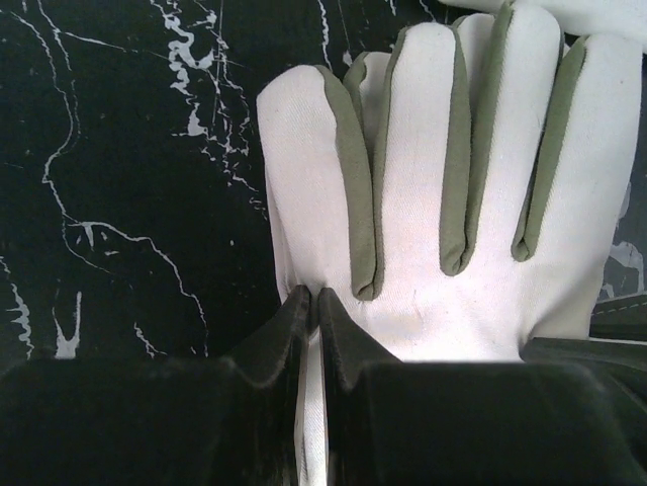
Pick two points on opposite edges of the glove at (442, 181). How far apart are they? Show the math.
Actual span ≈ 13.1 cm
Edges: (267, 181), (627, 181)
Span in pixels = 627 − 267 = 360 px
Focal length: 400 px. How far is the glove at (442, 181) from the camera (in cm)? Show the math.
Depth = focal length × actual span ÷ span in pixels = 400 × 13.1 ÷ 360 = 14.6 cm
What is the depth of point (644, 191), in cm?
19.6
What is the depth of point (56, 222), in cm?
13.4
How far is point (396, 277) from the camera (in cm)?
15.2
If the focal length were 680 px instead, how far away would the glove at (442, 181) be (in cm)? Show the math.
Depth = focal length × actual span ÷ span in pixels = 680 × 13.1 ÷ 360 = 24.7 cm
